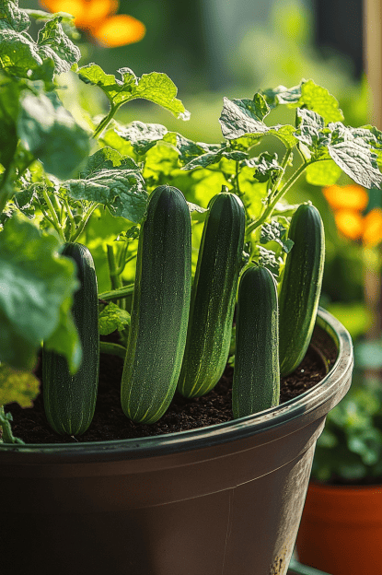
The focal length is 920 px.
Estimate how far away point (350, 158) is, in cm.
67.4
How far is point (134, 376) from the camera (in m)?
0.679
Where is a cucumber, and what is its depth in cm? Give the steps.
Location: (157, 307)
Edges: (146, 423), (172, 187)
Apparent size = √((172 - 146)² + (423 - 187)²) = 237 px
Real size ≈ 17.3 cm
Distance from the camera = focal length · real size / apparent size = 920 · 17.3 / 237 = 67.2 cm
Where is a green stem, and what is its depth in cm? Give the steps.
Location: (277, 198)
Edges: (247, 237), (312, 160)
Apparent size = √((312 - 247)² + (237 - 160)²) = 101 px
Real size ≈ 8.0 cm
Distance from the camera = focal length · real size / apparent size = 920 · 8.0 / 101 = 72.9 cm
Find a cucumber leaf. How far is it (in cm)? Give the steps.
Location: (134, 88)
Edges: (75, 69), (189, 112)
Apparent size = √((189 - 75)² + (112 - 69)²) = 122 px
Real size ≈ 9.1 cm
Distance from the camera = focal length · real size / apparent size = 920 · 9.1 / 122 = 68.6 cm
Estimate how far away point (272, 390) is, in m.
0.694
